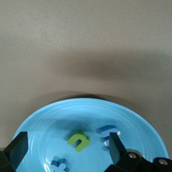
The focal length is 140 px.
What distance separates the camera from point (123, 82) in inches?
6.72

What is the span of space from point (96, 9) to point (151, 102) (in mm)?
126

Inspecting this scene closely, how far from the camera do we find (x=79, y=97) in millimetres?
177

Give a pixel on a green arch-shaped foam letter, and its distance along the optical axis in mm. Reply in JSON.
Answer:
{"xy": [79, 140], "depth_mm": 187}

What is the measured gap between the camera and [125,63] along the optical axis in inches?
6.50

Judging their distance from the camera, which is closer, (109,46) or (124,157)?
(124,157)

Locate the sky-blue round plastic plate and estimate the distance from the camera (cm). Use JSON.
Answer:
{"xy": [140, 123], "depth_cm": 16.3}

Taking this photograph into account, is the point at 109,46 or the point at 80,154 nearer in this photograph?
the point at 109,46

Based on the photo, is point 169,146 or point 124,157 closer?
point 124,157

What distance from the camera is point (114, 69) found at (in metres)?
0.167

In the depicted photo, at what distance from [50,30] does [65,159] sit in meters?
0.175

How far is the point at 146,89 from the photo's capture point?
0.565 feet

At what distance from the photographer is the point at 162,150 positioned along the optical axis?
0.531ft

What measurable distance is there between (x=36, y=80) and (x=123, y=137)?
136mm

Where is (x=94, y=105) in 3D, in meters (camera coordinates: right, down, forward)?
(0.010, 0.024, 0.169)

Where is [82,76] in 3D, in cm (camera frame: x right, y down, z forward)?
(-0.4, -1.2, 17.0)

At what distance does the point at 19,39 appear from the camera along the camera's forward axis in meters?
0.161

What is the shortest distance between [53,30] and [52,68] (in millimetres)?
44

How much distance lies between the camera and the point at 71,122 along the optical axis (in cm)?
18.2
